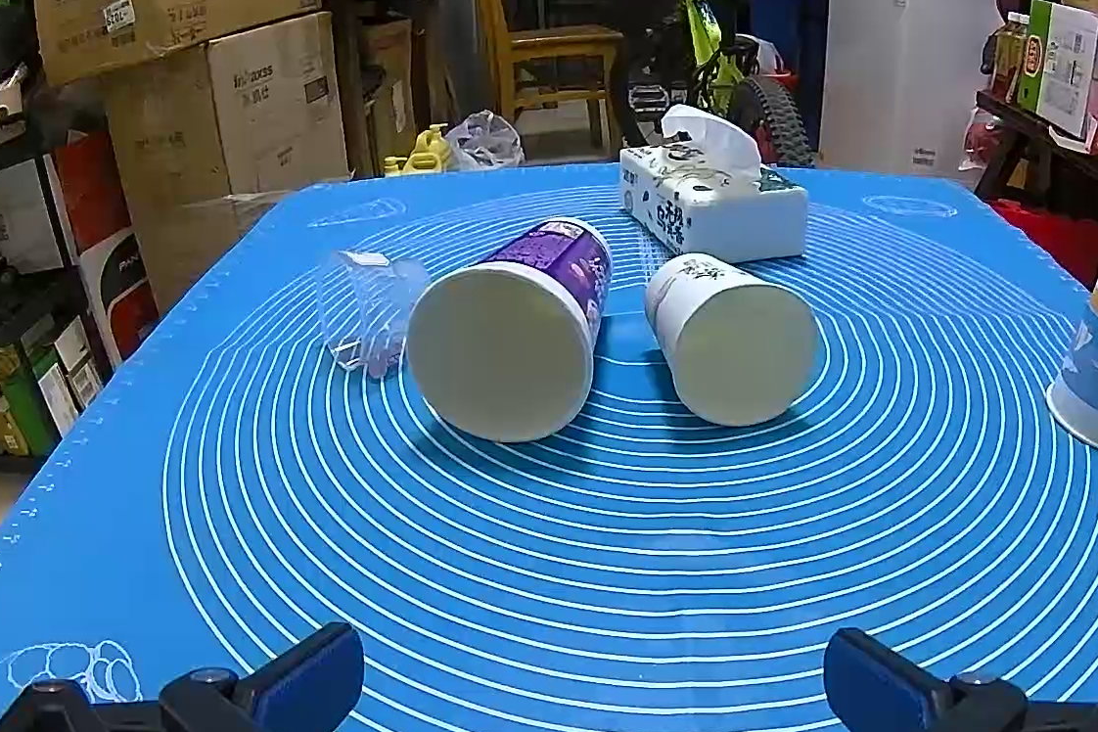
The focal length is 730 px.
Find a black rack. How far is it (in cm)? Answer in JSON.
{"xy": [28, 297], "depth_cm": 87.2}
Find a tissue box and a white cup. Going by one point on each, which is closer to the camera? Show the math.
Tissue box: at (735, 218), depth ≈ 44.8 cm
White cup: at (735, 338), depth ≈ 30.3 cm
Compare the depths: 30.3 < 44.8
Closer: white cup
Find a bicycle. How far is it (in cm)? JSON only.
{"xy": [675, 15], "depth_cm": 142.7}
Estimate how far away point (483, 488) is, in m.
0.298
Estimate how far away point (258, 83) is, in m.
0.955
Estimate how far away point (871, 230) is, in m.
0.532
